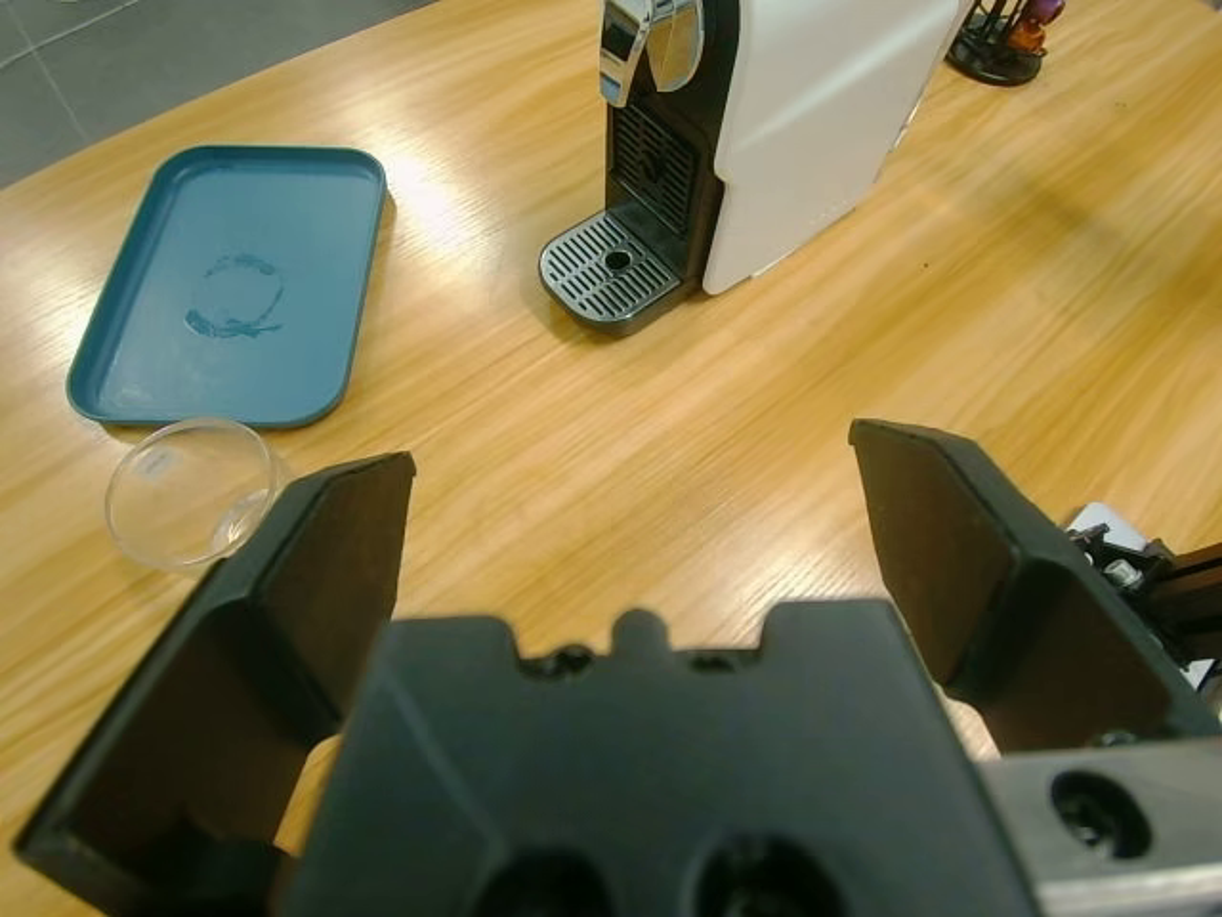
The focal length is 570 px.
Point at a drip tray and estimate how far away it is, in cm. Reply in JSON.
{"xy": [600, 268], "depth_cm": 39.0}
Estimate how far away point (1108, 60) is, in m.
0.57
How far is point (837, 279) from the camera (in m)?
0.43
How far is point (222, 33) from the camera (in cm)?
169.1
